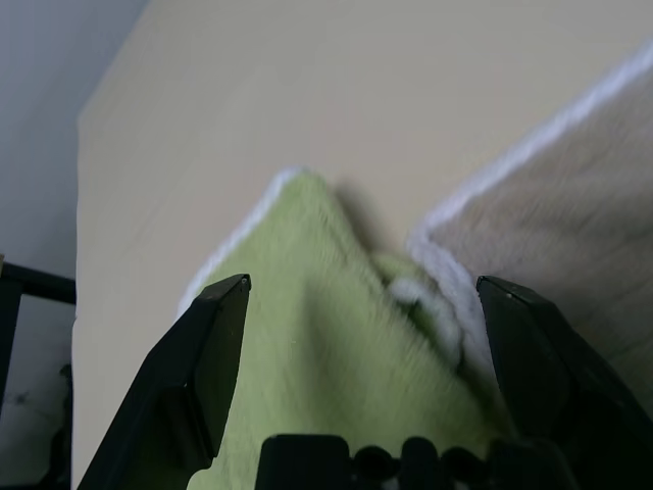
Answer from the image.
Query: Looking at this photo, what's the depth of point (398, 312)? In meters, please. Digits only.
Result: 0.139
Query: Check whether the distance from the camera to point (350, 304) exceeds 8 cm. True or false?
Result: True
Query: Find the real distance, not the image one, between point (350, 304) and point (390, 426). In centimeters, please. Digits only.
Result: 4.1
